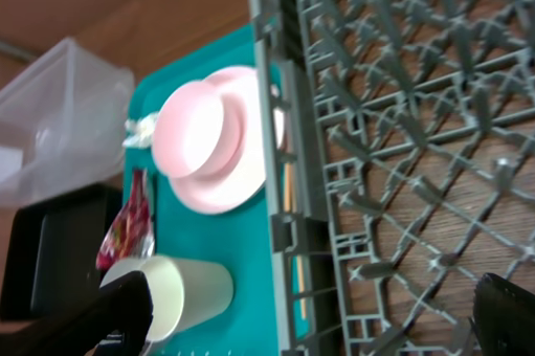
<question>After mirroring the image top-to-bottom, on which side of the gripper, left or right, would the cup sit?</question>
<answer>left</answer>
<question>Turned upside down by a half turn, would the image show the red wrapper in its right half?</question>
<answer>yes</answer>
<question>If a hook dragged the cup horizontally until it lined up with the picture's centre, would it move left or right?</question>
<answer>right</answer>
<question>After a left-right mirror of this image, would the red wrapper sit in the right or left half?</question>
<answer>right</answer>
